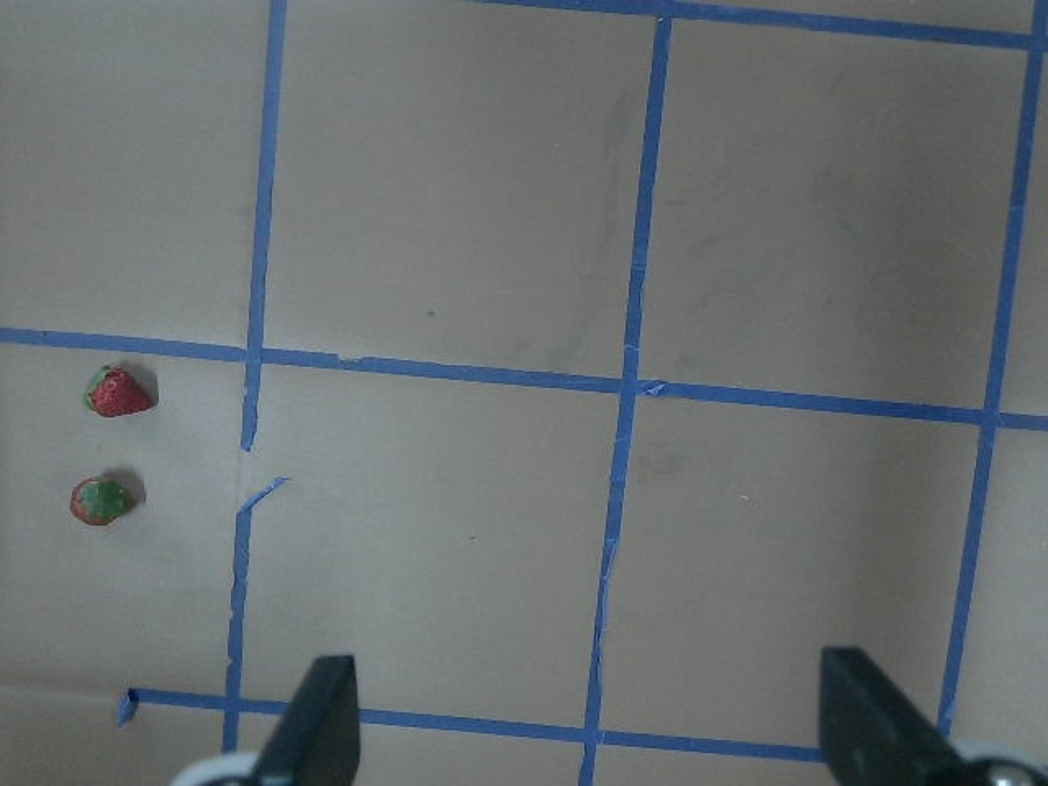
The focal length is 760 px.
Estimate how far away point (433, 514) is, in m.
0.500
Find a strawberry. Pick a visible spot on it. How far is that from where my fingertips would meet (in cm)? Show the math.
Where the fingertips would meet: pixel (584, 669), depth: about 16.0 cm
Strawberry: pixel (115, 393), depth: about 46.7 cm
Ahead = object depth - fingertip depth = 46.7 - 16.0 = 30.7 cm
Right of the fingertips: about -26.5 cm
Down from the fingertips: about -5.9 cm
Straight-line distance = sqrt(ahead^2 + right^2 + down^2) = sqrt(30.7^2 + (-26.5)^2 + (-5.9)^2) = 41.0 cm
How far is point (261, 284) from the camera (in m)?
0.488
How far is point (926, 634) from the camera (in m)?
0.506
